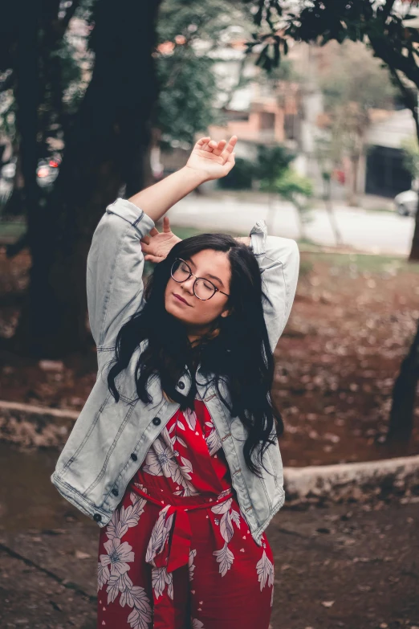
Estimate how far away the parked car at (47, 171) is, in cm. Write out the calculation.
Edge pixels: (48, 158), (48, 188)
Real size ≈ 31.7 cm
Size in the image = 188 - 158 = 30 px
Focal length ≈ 750 px
Distance = focal length * real size / size in the image = 750 * 31.7 / 30 = 792.5 cm
